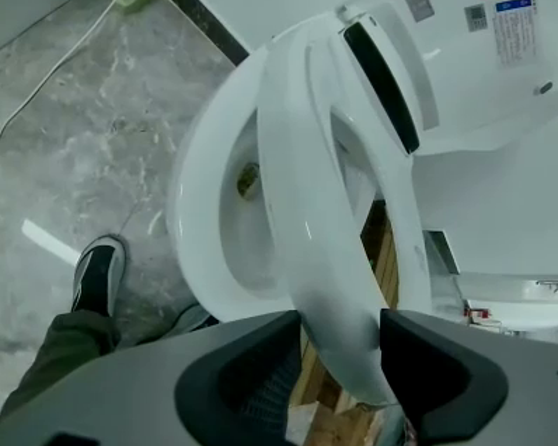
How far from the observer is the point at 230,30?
58.7 centimetres

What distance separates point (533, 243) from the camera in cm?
65.1

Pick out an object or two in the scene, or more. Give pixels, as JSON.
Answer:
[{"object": "bowl", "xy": [199, 222]}]

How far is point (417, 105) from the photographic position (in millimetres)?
369

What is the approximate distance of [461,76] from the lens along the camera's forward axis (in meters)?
0.276

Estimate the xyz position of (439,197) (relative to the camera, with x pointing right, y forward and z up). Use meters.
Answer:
(0.737, 0.798, 0.117)

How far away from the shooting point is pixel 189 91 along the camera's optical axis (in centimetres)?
63.1

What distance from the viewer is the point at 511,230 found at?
69.2 centimetres

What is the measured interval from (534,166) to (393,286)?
835 millimetres

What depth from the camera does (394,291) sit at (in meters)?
0.963

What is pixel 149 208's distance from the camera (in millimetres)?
581

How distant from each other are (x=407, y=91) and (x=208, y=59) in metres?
0.681

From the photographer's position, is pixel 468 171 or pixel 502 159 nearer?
pixel 502 159

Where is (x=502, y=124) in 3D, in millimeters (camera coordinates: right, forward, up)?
(493, 280, 228)

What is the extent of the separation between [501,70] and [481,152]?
0.373 m

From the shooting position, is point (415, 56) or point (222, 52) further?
point (222, 52)

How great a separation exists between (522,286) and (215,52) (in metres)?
2.689

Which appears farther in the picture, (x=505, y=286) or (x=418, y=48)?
(x=505, y=286)
